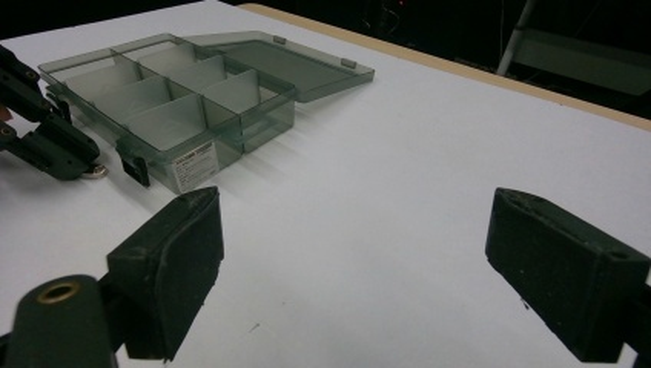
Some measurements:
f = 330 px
What's the z-distance of the surface at (493, 147) from the camera?
[A] 30.1cm
[B] 7.8cm
[C] 4.0cm
[D] 15.4cm
A
What's the z-distance of the surface at (515, 101) from the camera?
[A] 86.9cm
[B] 36.8cm
[C] 56.5cm
B
What's the z-distance of the surface at (510, 324) from the camera?
[A] 17.9cm
[B] 32.3cm
A
What's the z-distance of the surface at (356, 97) from the camera?
[A] 371.5cm
[B] 36.1cm
[C] 170.7cm
[D] 78.5cm
B
What's the z-distance of the surface at (83, 151) from the camera?
[A] 24.5cm
[B] 13.6cm
A
